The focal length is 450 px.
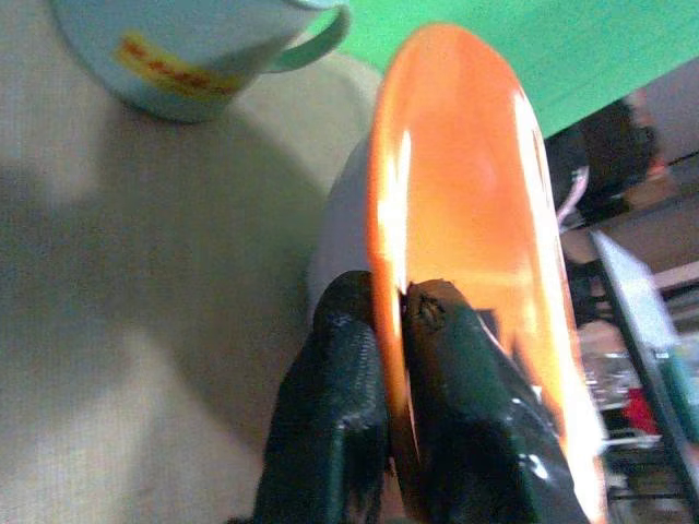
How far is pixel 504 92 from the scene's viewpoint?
0.585ft

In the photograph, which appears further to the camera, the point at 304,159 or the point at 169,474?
the point at 304,159

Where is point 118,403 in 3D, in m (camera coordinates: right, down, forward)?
(-0.069, 0.042, 0.130)

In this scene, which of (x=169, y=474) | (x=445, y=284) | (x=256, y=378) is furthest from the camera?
(x=256, y=378)

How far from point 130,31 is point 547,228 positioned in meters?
0.18

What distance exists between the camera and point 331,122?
26.6 centimetres

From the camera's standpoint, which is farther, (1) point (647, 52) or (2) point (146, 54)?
(1) point (647, 52)

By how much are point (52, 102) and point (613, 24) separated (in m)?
0.41

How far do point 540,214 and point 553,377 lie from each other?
0.07m

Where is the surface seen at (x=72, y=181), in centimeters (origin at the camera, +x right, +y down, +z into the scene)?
(-9.0, -2.5, 14.2)

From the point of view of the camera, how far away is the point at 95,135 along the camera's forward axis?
153mm

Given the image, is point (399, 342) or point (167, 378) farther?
point (167, 378)

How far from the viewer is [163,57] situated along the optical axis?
0.496ft

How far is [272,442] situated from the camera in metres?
0.06

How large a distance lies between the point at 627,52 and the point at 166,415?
0.47 metres

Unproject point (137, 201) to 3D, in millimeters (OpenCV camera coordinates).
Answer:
(-76, -21, 157)

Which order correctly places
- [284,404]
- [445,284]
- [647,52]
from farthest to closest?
1. [647,52]
2. [445,284]
3. [284,404]

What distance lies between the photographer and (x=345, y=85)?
0.29 m

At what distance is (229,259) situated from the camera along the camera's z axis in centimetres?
17.9

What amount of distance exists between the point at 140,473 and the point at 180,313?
0.166 ft

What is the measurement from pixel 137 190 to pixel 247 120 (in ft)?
0.24

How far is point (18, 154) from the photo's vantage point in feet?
0.44

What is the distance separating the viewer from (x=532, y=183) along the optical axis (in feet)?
0.66
